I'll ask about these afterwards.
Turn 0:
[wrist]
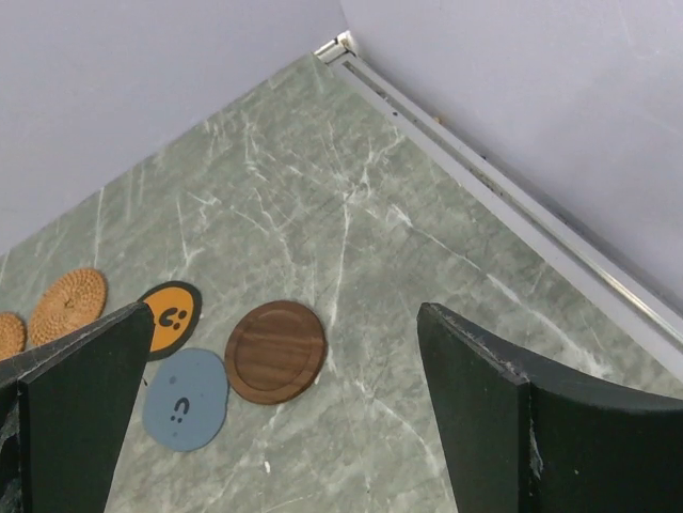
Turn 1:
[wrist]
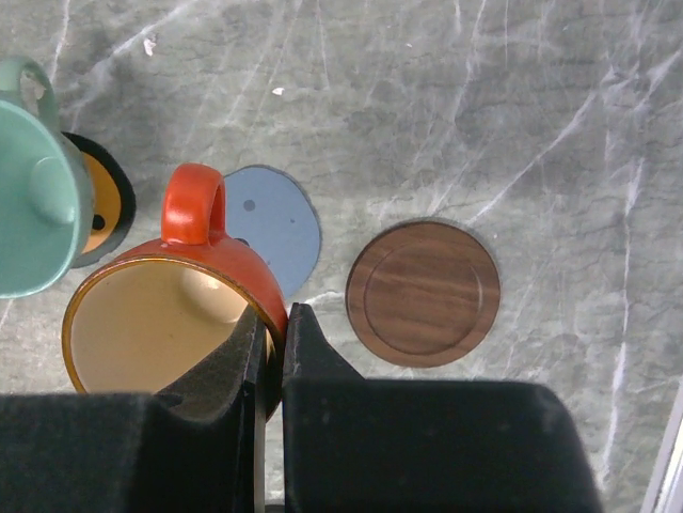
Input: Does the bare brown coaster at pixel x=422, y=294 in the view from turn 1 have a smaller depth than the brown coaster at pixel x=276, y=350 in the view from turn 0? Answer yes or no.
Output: yes
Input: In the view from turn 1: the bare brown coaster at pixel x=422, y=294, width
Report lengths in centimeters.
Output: 9.0 cm
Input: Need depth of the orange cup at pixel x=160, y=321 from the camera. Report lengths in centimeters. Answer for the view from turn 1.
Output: 14.6 cm
